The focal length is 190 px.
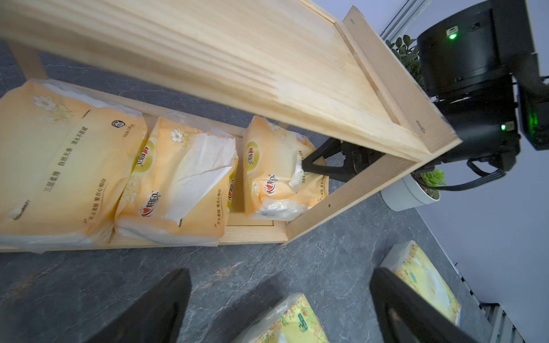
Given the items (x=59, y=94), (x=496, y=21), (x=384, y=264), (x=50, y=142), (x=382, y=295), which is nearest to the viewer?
(x=382, y=295)

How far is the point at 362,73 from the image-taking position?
0.170m

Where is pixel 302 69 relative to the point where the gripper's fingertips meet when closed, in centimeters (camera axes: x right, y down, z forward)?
(1.7, -11.1, 3.0)

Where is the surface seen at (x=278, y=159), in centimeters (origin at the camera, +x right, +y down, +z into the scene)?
(0.2, -1.1, 22.5)

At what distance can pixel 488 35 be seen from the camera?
140 mm

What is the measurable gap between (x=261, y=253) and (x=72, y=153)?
0.218 metres

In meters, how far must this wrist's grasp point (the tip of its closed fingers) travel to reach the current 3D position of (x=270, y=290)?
0.175

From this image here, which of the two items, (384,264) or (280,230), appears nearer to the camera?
(280,230)

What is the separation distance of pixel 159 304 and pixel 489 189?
672 millimetres

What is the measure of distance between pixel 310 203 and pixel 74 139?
23.8 centimetres

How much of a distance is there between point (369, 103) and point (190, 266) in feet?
0.768

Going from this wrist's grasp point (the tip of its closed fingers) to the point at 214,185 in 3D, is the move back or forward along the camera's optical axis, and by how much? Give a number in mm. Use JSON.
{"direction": "forward", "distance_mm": 97}

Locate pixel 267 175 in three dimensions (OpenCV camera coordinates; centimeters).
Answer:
(-1.0, 0.6, 21.2)

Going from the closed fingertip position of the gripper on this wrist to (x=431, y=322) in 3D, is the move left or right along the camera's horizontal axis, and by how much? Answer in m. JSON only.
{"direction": "right", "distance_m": 0.050}

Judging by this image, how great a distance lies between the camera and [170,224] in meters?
0.171

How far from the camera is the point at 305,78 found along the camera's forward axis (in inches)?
4.77

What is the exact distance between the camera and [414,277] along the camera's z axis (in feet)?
1.016

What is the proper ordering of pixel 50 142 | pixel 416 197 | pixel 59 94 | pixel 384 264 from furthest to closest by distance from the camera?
1. pixel 416 197
2. pixel 384 264
3. pixel 59 94
4. pixel 50 142

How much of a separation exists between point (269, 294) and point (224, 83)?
242mm

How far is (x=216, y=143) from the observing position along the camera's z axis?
211 mm

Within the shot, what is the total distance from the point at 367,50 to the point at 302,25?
0.071m

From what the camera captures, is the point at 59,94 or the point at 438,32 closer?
the point at 438,32

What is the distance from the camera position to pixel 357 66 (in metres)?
0.174

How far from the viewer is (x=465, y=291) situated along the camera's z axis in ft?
1.435

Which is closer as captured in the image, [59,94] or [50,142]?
[50,142]

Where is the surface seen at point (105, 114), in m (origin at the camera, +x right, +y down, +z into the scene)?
(-0.173, -0.052, 0.194)

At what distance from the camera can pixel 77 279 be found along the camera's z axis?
17.2cm
